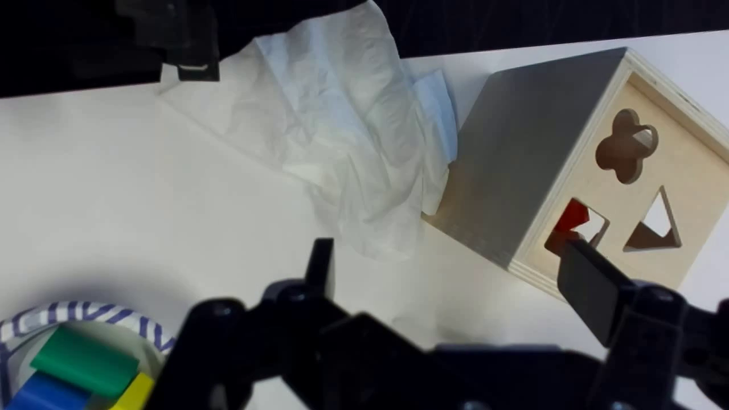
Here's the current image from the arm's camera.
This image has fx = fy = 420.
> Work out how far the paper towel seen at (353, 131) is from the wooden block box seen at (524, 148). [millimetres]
roughly 126 millimetres
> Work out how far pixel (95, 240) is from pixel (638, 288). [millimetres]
roughly 322 millimetres
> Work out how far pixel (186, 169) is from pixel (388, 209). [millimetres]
roughly 158 millimetres
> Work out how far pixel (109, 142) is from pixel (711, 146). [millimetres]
roughly 400 millimetres
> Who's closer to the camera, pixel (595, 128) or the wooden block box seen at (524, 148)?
pixel (595, 128)
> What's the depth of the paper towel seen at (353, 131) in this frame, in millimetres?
roughly 324 millimetres
